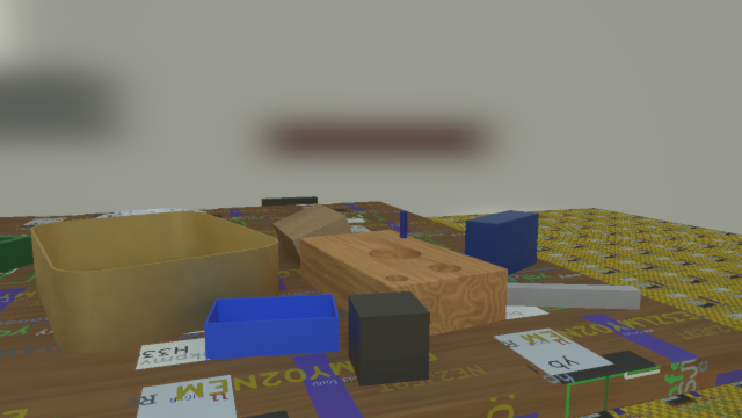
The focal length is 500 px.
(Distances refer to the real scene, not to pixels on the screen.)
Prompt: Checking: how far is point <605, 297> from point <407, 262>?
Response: about 195 millimetres

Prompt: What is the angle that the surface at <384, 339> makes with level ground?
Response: about 90°

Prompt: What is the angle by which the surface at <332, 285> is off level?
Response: about 90°

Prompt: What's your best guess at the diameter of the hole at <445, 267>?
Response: about 29 millimetres

